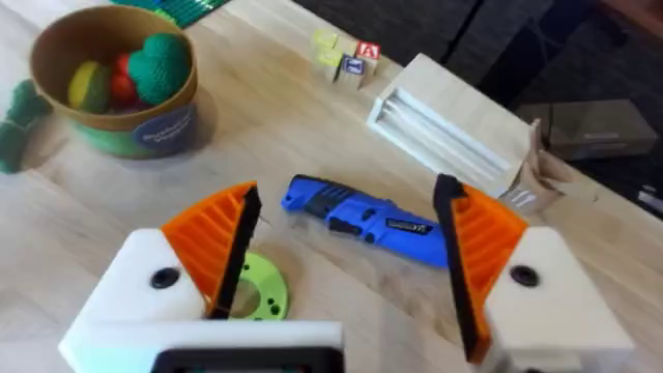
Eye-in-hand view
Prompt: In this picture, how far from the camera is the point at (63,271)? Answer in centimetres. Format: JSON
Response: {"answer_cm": 36}

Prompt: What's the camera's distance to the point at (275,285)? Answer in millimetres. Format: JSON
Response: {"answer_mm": 378}

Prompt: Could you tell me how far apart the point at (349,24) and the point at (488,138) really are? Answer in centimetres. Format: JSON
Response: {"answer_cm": 162}

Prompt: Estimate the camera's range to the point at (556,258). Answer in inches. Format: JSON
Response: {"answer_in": 5}

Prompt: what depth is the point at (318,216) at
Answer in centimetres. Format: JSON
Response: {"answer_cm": 42}

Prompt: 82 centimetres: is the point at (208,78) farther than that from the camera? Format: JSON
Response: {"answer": false}

